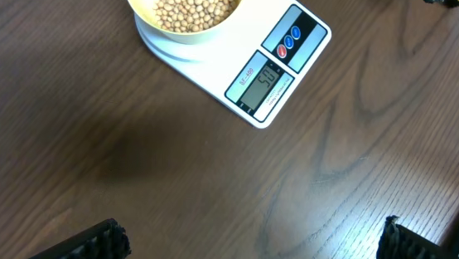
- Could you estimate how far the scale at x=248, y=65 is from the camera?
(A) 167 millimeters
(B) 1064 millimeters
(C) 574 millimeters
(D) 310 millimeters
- (D)
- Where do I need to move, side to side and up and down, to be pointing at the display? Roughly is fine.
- Right: 13 millimeters and up: 1 millimeter
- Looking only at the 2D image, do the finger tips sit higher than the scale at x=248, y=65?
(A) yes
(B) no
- (B)
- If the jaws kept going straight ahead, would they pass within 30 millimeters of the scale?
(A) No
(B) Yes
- (B)
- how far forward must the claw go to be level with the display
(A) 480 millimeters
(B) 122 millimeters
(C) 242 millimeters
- (C)
